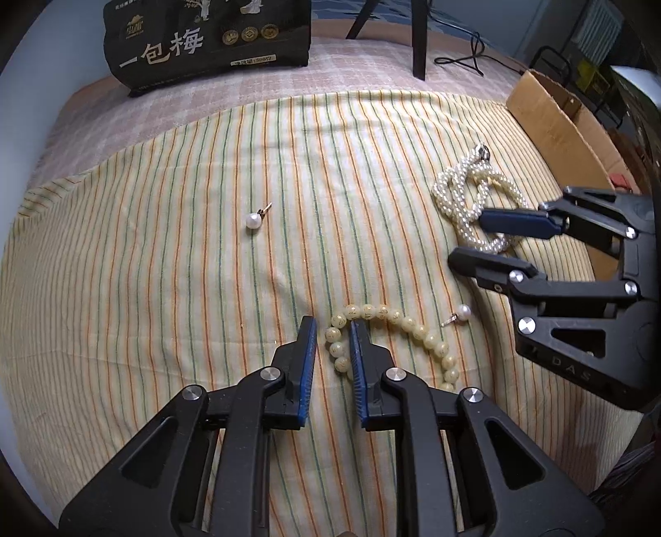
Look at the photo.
Judge whether the spot at (383, 172) lies more than 20 cm away from the camera. True or false?
False.
Can you measure the spot at (459, 129) to the spot at (165, 267) in cm?
Close to 24.0 cm.
So how far away from us is the spot at (182, 196) in this picture in cm?
13.8 cm, roughly.
